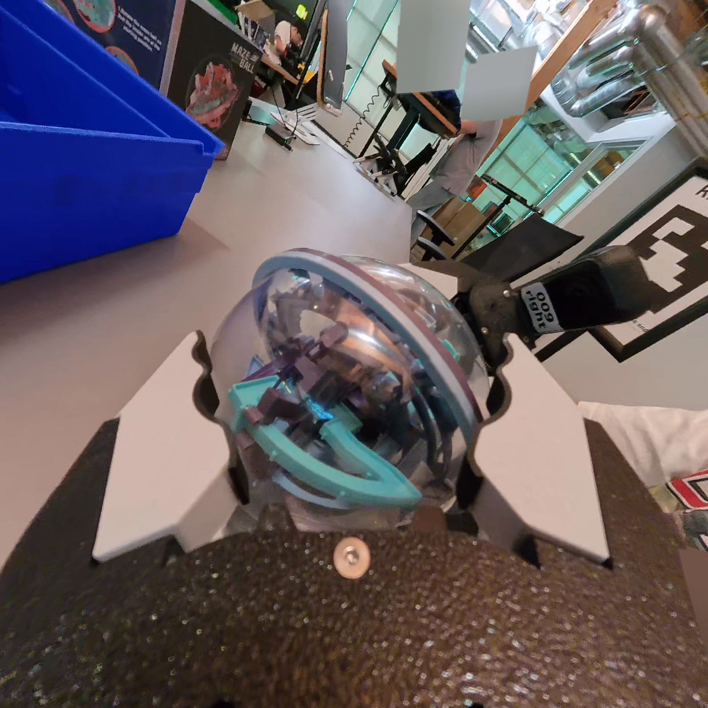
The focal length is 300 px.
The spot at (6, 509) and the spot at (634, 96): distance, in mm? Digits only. 5774
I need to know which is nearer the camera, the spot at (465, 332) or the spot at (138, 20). spot at (465, 332)
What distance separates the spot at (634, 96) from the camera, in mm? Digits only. 3523
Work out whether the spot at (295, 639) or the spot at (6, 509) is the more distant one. spot at (6, 509)
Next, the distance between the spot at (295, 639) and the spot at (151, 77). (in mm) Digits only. 517
